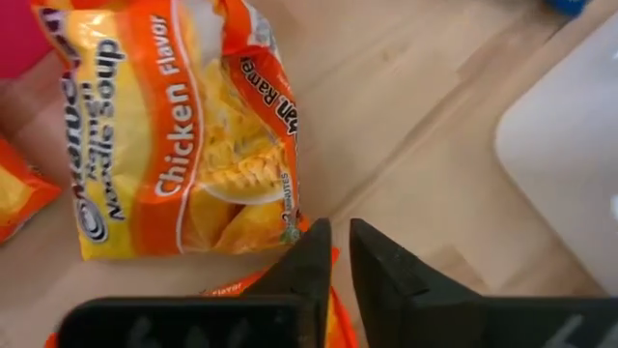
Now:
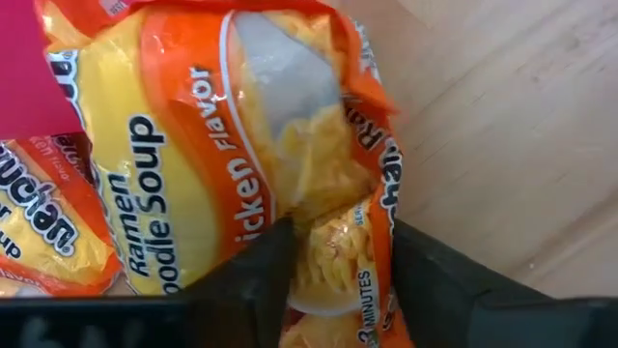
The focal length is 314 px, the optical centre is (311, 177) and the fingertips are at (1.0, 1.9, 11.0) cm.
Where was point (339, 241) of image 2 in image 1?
[265, 155]
